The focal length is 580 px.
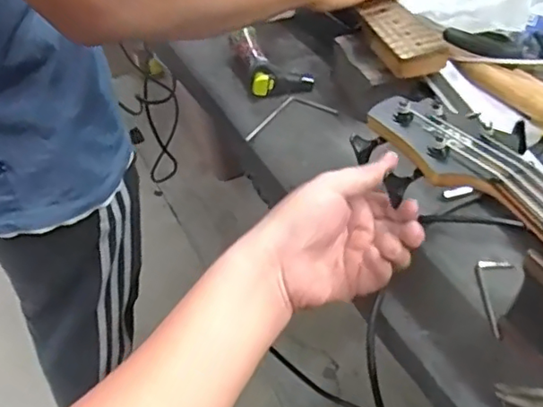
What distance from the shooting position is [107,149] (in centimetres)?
63.3

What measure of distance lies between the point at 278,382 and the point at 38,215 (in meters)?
0.766

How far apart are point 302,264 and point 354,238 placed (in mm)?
65

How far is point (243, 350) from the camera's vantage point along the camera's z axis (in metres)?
0.401

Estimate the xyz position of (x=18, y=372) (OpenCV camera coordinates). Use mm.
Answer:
(-572, 382, 1314)

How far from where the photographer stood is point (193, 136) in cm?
165.3

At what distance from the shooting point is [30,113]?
53.7 cm

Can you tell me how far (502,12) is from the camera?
58.3cm

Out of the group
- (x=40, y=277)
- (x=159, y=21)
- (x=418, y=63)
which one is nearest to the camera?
(x=159, y=21)

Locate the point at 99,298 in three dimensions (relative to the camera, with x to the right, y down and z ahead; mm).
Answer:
(-230, 127, 779)

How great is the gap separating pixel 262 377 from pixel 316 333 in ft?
0.491

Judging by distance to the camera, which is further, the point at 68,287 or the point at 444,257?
the point at 68,287

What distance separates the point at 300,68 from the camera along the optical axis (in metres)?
0.748

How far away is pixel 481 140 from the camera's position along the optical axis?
46.6cm

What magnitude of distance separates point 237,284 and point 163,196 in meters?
1.303

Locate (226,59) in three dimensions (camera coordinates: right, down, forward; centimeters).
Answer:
(-5.7, -18.3, 73.8)

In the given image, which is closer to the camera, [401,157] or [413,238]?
[413,238]

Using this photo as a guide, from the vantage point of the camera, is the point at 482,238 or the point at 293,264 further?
the point at 482,238

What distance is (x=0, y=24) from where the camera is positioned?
0.496 meters

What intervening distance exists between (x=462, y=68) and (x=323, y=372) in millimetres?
799

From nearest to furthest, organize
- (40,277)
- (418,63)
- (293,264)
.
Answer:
(293,264), (418,63), (40,277)

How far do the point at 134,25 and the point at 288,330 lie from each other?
2.978ft

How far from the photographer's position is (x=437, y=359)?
0.447 meters
